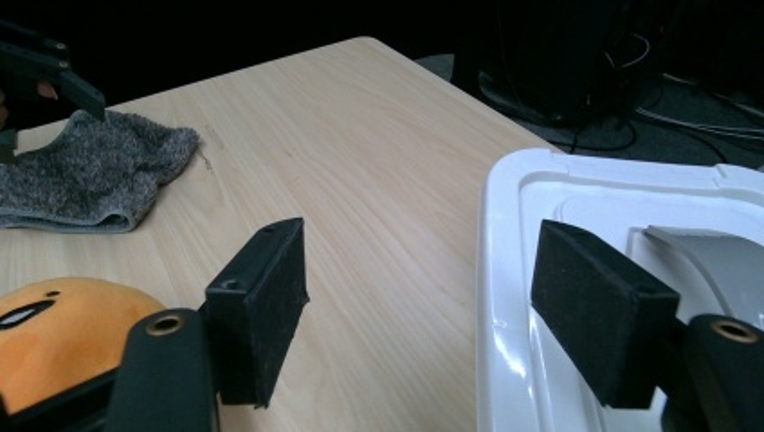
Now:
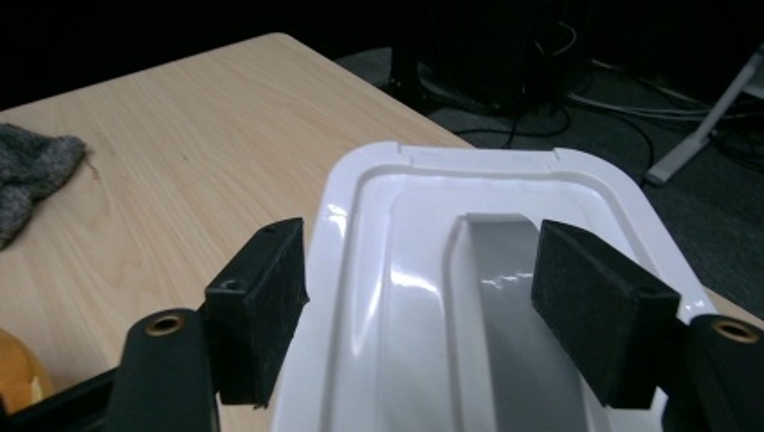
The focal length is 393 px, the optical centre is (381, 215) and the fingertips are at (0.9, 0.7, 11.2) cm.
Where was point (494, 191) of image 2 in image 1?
[658, 205]
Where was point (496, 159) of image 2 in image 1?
[653, 172]
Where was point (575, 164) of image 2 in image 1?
[746, 182]
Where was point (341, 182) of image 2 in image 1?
[502, 186]
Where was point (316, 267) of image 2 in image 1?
[497, 269]
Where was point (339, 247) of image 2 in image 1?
[517, 251]
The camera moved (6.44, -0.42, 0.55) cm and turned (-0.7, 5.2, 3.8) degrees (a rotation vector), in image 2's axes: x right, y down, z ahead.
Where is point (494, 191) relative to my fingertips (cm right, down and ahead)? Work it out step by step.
Match in image 1: (658, 205)
Lens distortion: small
Corrected for the turn = (658, 205) rotated by (0.7, -5.2, -3.8) degrees = (607, 185)
Disparity in x = 607 - 494 = 113 px
Pixels from centre = 607 - 381 = 226 px
Depth = (focal length * move right - pixels from centre * move ahead) / disparity = (393 * 6.44 - 226 * 0.55) / 113 = (2530.92 - 124.3) / 113 = 2406.62 / 113 = 21.3 cm
Right of the camera = (x - centre x) * depth / focal length = (494 - 381) * 21.3 / 393 = 6.1 cm
Down from the camera = (y - centre y) * depth / focal length = (191 - 215) * 21.3 / 393 = -1.3 cm
From the fingertips = (right, down, depth) - fingertips = (6.1, -1.3, 21.3) - (0.9, 0.7, 11.2) = (5.2, -2.0, 10.1) cm
Would closing now pinch that exact spot? no
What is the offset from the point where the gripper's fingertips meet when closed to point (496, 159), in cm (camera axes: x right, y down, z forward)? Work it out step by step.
Match in image 1: (653, 172)
Lens distortion: small
Corrected for the turn = (653, 172) rotated by (0.7, -5.2, -3.8) degrees = (600, 154)
Disparity in x = 600 - 496 = 104 px
Pixels from centre = 600 - 381 = 219 px
Depth = (focal length * move right - pixels from centre * move ahead) / disparity = (393 * 6.44 - 219 * 0.55) / 104 = (2530.92 - 120.45) / 104 = 2410.47 / 104 = 23.2 cm
Right of the camera = (x - centre x) * depth / focal length = (496 - 381) * 23.2 / 393 = 6.8 cm
Down from the camera = (y - centre y) * depth / focal length = (159 - 215) * 23.2 / 393 = -3.3 cm
From the fingertips = (right, down, depth) - fingertips = (6.8, -3.3, 23.2) - (0.9, 0.7, 11.2) = (5.9, -4.0, 12.0) cm
Would closing now pinch that exact spot? no
